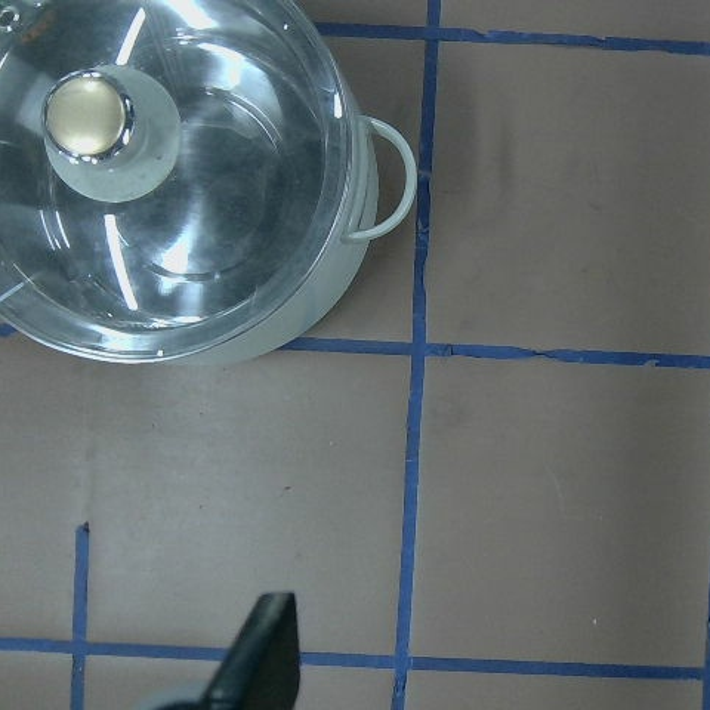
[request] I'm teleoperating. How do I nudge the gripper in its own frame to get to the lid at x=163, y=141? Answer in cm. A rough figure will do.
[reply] You'd move 16cm left, 14cm up and 20cm forward.
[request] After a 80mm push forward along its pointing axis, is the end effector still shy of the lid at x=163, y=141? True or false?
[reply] True
